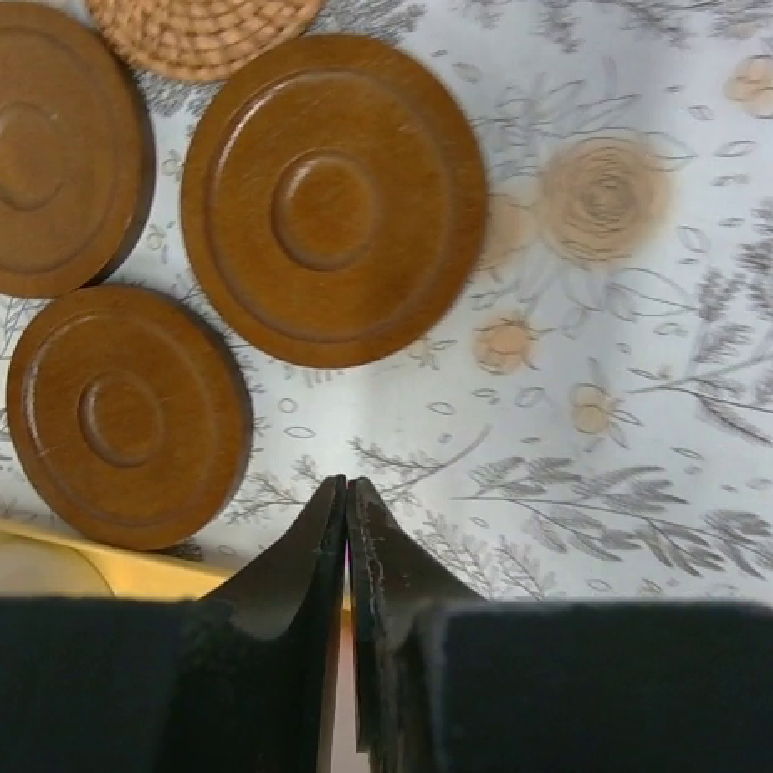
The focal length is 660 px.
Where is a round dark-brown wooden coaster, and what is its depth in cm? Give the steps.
Position in the image: (127, 397)
Edge pixels: (33, 319), (220, 506)
Size in the image = sqrt((220 - 33)^2 + (506 - 319)^2) = 264 px
Physical size ≈ 10.7 cm
Distance = focal length * physical size / size in the image = 660 * 10.7 / 264 = 26.7 cm
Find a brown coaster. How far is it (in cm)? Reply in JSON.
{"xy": [30, 146], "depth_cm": 25.0}
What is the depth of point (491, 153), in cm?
21.3
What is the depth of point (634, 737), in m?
0.030
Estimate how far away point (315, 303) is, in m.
0.231
